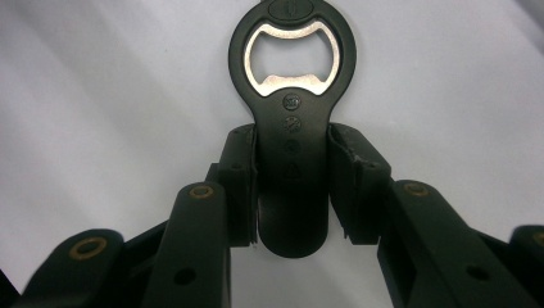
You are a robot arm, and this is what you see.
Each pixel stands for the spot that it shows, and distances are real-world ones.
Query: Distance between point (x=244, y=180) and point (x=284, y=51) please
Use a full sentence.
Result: The distance of point (x=244, y=180) from point (x=284, y=51) is about 51 mm.
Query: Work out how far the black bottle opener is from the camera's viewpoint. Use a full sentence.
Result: From where the picture was taken, the black bottle opener is about 90 mm away.
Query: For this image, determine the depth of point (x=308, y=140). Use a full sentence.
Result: The camera depth at point (x=308, y=140) is 90 mm.
